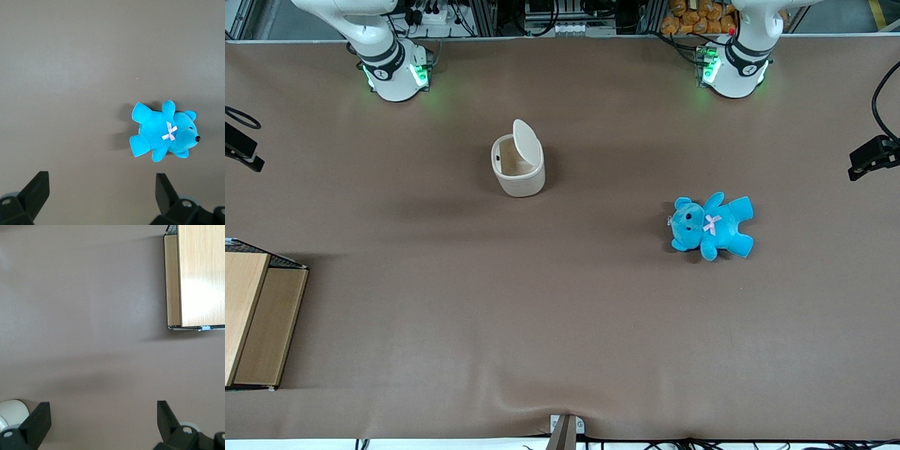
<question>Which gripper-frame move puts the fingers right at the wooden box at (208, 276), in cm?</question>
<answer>23.3 centimetres to the right, 16.6 centimetres up, 31.2 centimetres forward</answer>
